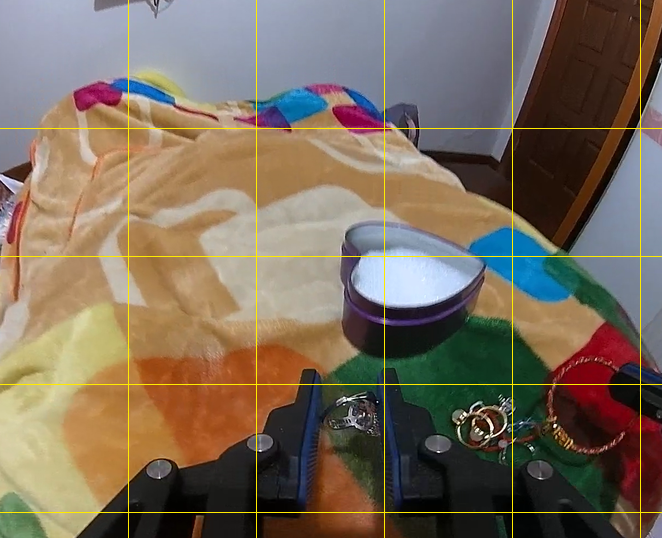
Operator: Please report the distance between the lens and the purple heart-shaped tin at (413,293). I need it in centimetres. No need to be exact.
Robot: Its depth is about 20 cm.
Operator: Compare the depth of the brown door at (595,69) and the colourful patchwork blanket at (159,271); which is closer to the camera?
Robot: The colourful patchwork blanket, by the look of it.
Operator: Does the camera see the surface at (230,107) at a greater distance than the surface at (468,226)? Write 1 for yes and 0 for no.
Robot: 1
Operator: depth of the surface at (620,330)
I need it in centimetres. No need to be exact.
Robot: Depth: 22 cm.
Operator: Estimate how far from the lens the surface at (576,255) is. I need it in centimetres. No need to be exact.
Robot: About 105 cm from the camera.
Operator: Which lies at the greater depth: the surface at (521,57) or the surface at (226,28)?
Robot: The surface at (521,57), I'd say.
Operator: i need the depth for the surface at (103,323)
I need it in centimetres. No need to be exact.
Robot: It's roughly 15 cm from the lens.
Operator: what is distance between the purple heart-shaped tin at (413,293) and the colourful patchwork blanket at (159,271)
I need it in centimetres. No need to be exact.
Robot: Close to 17 cm.
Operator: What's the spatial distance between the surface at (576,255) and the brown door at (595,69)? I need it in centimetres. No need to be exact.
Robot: That's roughly 115 cm.
